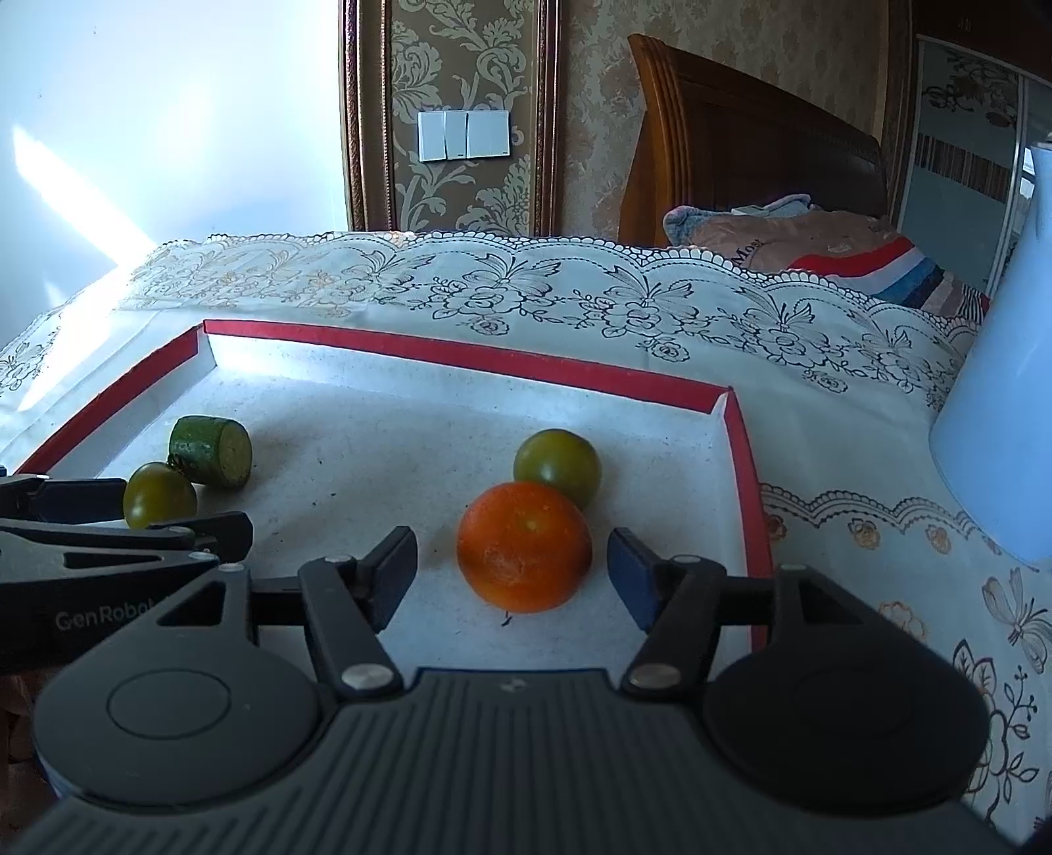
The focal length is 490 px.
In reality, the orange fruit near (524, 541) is 4.2 cm wide.
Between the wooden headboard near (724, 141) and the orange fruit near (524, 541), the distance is 121.0 cm.
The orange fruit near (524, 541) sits 14.4 cm from the camera.
